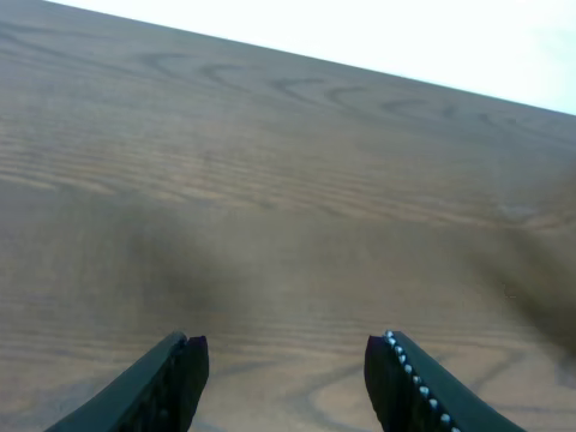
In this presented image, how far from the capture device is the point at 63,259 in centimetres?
37.2

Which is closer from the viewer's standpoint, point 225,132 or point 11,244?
point 11,244

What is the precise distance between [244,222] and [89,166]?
18.6cm

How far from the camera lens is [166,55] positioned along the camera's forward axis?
589 millimetres

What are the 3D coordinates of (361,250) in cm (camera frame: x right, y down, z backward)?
(9.2, 4.3, -48.5)

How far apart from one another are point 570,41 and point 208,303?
0.825 meters

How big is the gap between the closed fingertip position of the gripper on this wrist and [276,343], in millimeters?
305

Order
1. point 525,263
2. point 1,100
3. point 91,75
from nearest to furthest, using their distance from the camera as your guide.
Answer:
point 1,100, point 91,75, point 525,263

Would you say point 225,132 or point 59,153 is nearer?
point 59,153

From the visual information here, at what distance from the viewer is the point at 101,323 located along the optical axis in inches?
13.76

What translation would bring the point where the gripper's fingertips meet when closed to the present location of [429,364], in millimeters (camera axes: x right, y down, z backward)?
(28, -5, 19)

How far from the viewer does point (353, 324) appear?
16.63 inches

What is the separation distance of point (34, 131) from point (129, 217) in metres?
0.159

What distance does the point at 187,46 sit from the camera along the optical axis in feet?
2.024

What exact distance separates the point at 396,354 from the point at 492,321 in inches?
18.34

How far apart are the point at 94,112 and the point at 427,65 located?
23.41 inches

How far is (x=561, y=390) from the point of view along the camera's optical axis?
45.0 cm

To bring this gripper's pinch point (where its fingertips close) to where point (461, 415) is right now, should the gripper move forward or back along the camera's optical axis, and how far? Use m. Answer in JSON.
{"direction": "back", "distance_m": 0.036}

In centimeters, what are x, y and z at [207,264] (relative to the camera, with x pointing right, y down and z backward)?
(-8.6, 5.1, -41.3)

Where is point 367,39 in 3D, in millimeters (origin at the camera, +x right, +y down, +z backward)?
(141, -313, -688)

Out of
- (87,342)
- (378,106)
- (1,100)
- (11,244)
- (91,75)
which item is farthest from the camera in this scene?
(378,106)

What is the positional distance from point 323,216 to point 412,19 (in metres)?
0.416

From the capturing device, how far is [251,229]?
1.490 feet

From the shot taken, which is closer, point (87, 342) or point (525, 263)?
point (87, 342)

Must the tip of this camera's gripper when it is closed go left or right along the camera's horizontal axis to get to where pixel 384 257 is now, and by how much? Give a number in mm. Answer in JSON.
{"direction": "right", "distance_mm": 121}

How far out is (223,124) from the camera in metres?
0.541

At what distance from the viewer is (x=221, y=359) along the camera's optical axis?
0.363m
